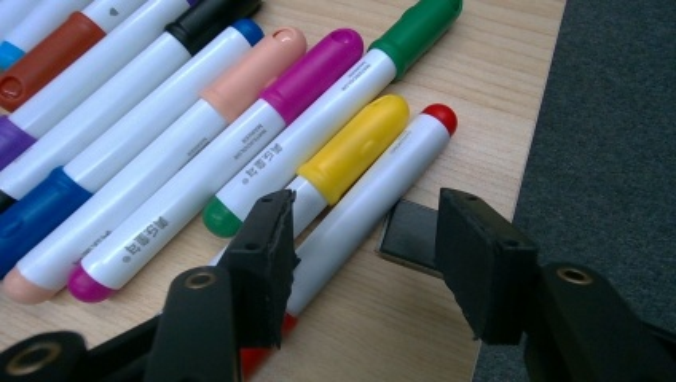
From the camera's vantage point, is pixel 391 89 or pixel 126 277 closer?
pixel 126 277

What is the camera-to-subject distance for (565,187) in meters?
0.806

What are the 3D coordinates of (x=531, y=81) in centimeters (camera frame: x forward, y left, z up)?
(14.4, -8.1, 4.6)

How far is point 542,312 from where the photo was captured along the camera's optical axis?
0.209 feet

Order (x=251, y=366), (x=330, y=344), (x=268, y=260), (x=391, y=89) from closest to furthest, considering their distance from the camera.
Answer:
1. (x=268, y=260)
2. (x=251, y=366)
3. (x=330, y=344)
4. (x=391, y=89)

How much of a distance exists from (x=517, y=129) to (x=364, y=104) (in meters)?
0.062

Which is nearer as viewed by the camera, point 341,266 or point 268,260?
point 268,260

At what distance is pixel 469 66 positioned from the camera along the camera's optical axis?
0.147 metres

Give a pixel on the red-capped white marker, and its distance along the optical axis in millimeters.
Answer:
(375, 198), 120 millimeters

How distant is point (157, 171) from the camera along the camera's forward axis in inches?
4.83

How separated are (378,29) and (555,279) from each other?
0.128 meters

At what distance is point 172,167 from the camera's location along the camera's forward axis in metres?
0.125

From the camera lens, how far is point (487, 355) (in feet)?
2.342

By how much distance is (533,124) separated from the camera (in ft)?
0.452

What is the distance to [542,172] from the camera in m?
0.819

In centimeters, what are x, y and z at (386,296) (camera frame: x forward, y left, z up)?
(11.9, -1.7, -3.7)

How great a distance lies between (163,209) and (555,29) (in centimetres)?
17.7

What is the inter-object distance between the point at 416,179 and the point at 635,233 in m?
0.903
